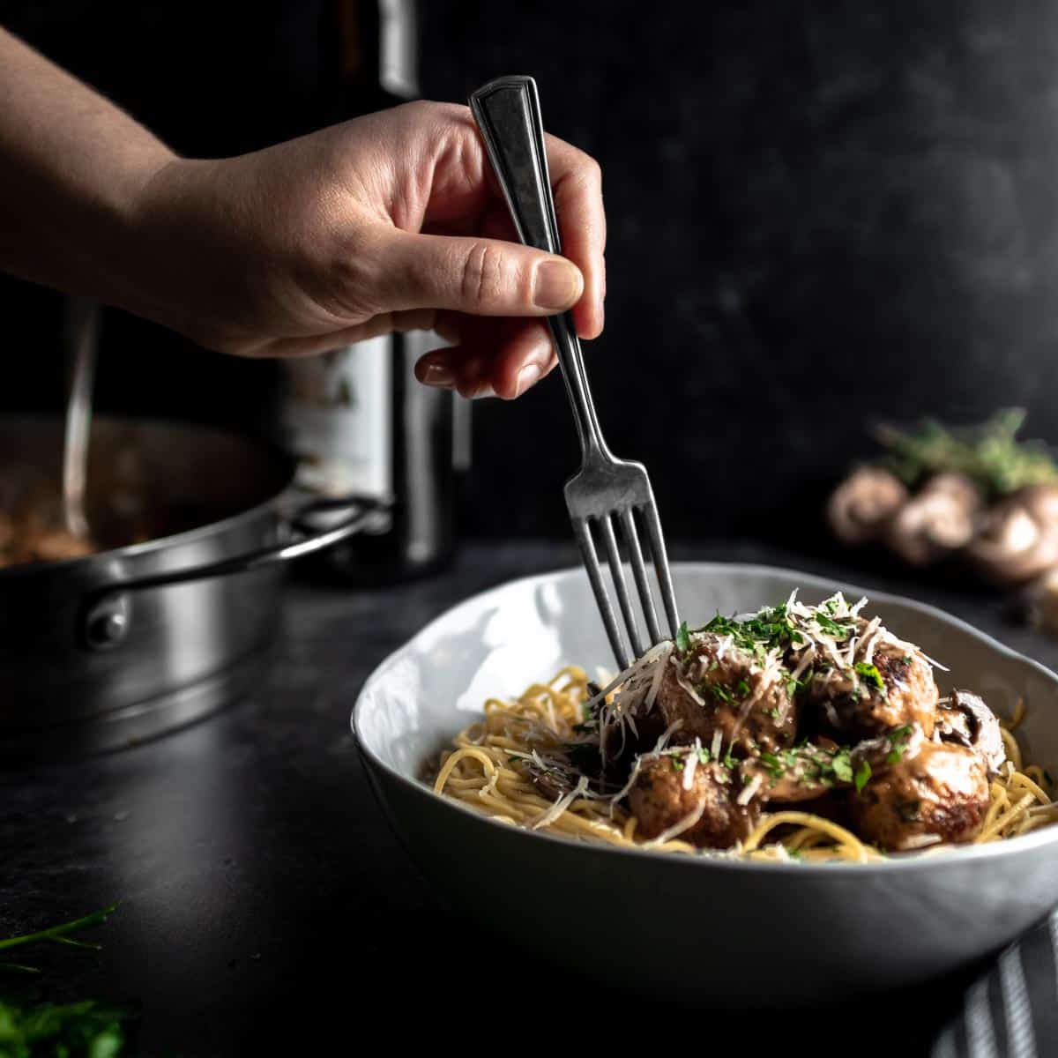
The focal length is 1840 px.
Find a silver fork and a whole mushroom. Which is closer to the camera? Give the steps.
Silver fork: at (597, 471), depth ≈ 55.7 cm
Whole mushroom: at (935, 519), depth ≈ 83.3 cm
Comparison: 55.7 < 83.3
Closer: silver fork
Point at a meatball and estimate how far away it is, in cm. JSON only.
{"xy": [726, 696], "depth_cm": 49.5}
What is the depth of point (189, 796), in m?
0.616
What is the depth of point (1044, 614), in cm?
77.6
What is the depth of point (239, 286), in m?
0.581
